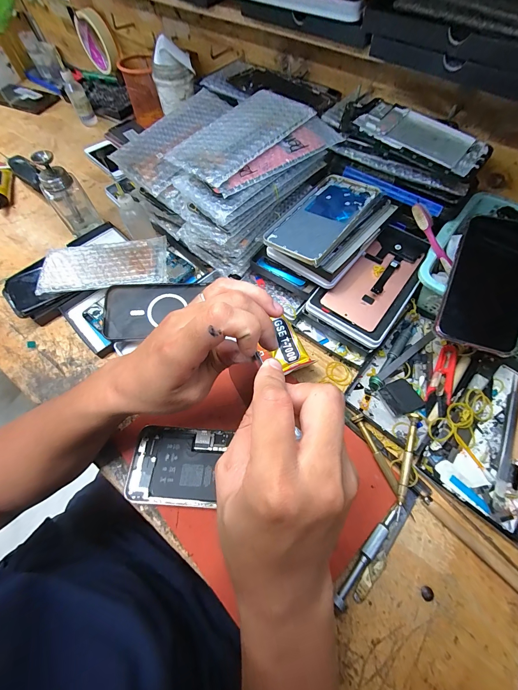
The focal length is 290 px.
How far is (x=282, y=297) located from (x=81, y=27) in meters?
0.71

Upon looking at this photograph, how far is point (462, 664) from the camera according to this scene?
243 millimetres

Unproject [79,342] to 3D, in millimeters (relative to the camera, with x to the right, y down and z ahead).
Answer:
(-244, -4, 395)

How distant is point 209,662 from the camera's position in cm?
33.9

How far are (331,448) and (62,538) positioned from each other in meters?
0.49

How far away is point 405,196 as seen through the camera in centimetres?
37.8

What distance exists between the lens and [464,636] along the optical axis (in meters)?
0.25

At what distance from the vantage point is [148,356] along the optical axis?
0.21 m

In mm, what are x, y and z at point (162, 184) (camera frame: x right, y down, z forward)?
(-118, -198, 359)

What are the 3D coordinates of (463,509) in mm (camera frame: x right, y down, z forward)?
(205, 165, 292)

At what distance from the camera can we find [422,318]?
390 millimetres

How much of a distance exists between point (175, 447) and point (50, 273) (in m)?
0.30

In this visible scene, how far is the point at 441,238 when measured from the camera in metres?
0.36

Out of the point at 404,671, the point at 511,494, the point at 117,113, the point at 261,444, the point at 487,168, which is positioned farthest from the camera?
the point at 117,113

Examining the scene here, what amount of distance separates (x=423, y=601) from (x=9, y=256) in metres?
0.69

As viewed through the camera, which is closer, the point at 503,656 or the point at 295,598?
the point at 295,598

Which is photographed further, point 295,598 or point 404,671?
point 404,671

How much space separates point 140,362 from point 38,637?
0.788ft

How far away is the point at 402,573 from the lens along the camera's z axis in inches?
10.76

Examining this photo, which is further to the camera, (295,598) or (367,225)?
(367,225)

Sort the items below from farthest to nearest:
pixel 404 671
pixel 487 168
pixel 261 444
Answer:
pixel 487 168 → pixel 404 671 → pixel 261 444

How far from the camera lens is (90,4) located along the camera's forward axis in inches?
22.14

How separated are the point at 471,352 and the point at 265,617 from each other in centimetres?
34.9
